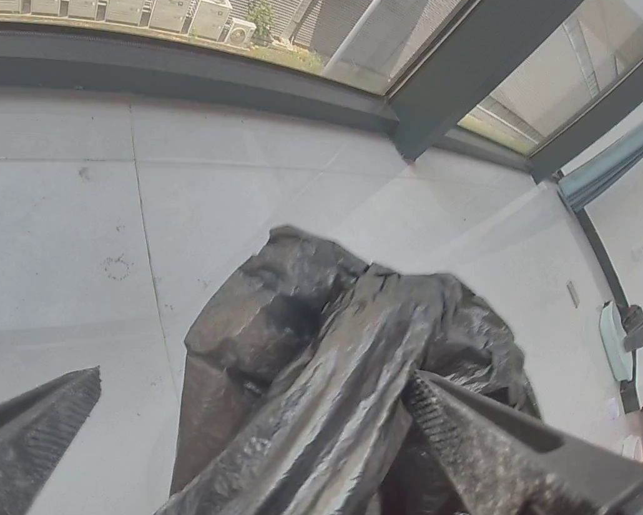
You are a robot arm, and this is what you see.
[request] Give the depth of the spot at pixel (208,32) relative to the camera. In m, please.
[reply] Its depth is about 0.435 m.
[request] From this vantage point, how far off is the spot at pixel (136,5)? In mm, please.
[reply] It's 333 mm away.
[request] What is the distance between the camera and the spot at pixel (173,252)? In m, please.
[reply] Somewhere near 0.337 m.
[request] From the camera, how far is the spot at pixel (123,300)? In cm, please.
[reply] About 28.2 cm.
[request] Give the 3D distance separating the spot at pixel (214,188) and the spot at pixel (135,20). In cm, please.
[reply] Just about 29.7 cm.
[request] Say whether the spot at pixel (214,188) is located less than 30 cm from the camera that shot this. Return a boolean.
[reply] false
